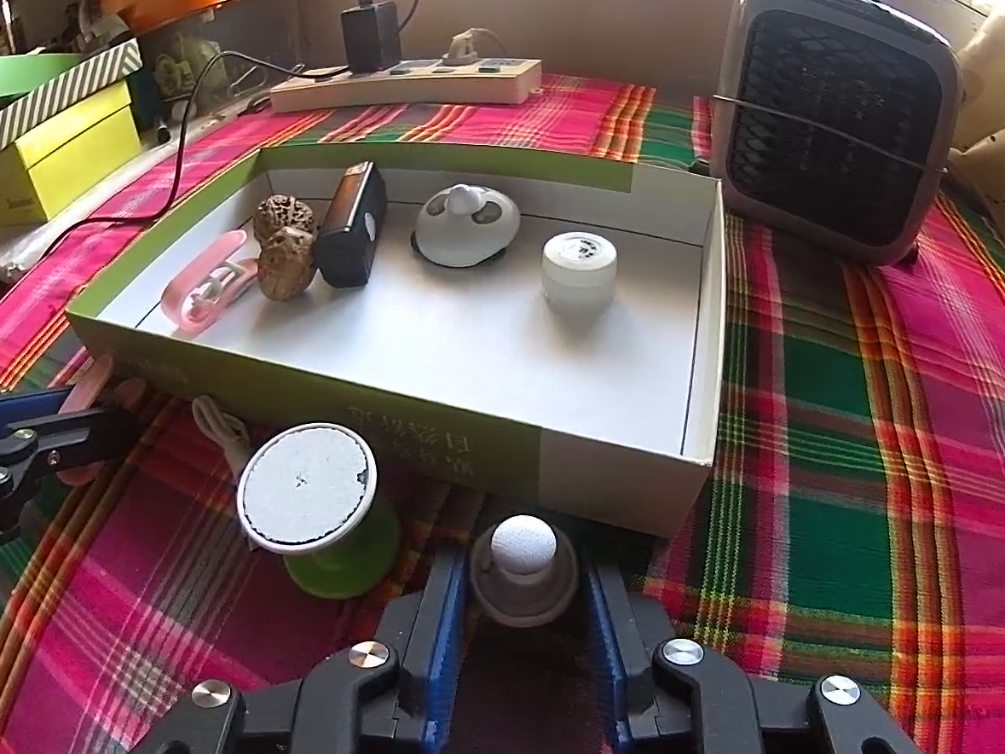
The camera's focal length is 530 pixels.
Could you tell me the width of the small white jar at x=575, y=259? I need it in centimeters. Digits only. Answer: 2.6
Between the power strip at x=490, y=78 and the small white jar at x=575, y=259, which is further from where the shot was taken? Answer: power strip
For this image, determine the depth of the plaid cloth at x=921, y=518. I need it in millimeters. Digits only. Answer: 130
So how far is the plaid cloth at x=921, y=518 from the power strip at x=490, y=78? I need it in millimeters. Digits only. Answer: 400
